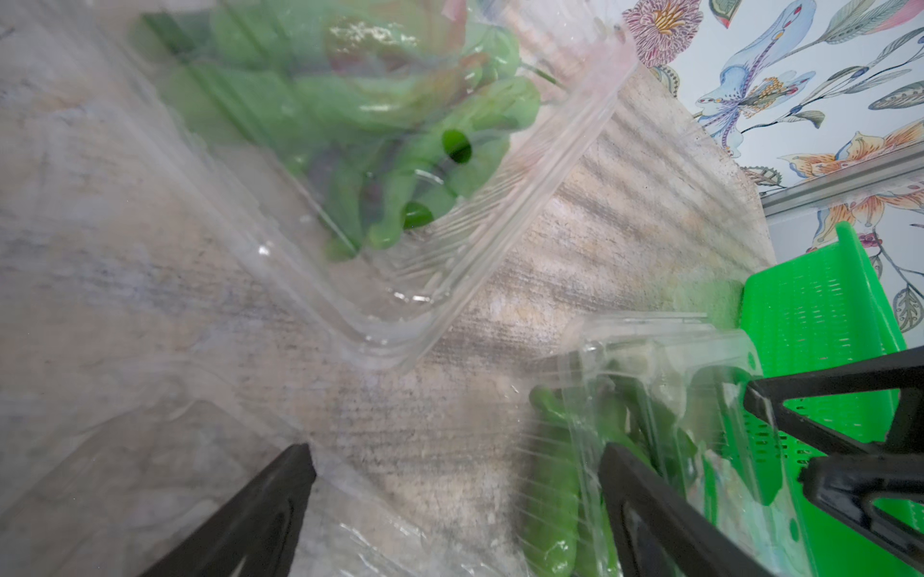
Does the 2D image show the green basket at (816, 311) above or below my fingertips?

Above.

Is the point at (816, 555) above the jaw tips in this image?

Nope.

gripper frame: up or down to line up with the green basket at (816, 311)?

Down.

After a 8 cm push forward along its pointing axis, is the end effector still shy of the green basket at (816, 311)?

Yep.

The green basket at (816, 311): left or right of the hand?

Right.

